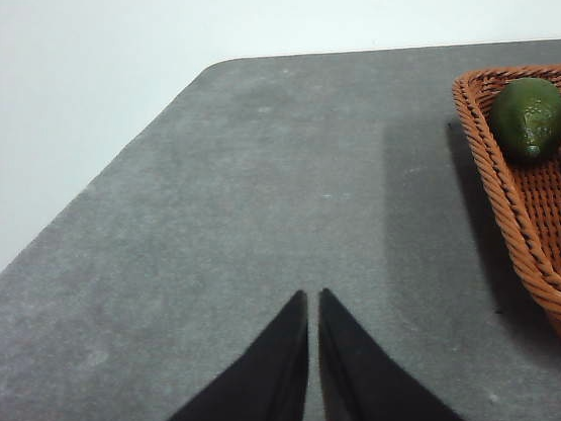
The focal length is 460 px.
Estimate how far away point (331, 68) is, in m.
0.669
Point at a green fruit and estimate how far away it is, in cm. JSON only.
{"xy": [530, 121], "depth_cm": 34.0}
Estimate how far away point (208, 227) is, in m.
0.355
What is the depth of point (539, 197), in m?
0.330
